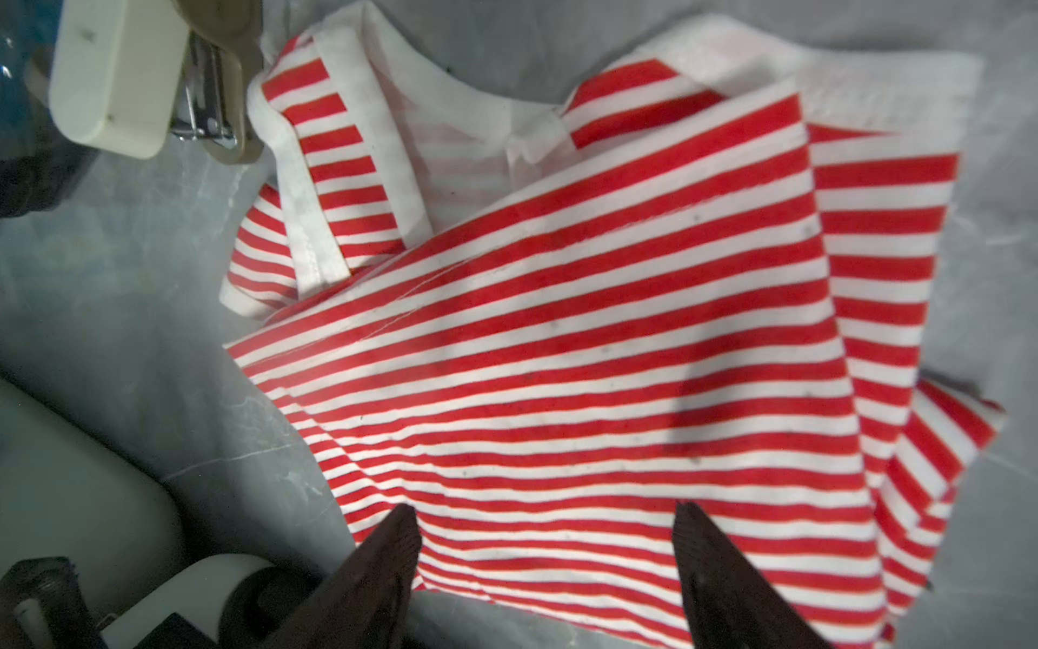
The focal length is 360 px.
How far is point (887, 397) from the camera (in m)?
0.088
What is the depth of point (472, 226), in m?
0.108
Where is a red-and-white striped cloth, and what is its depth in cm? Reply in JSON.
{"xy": [650, 339], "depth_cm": 10.3}
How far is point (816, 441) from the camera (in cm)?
9.5
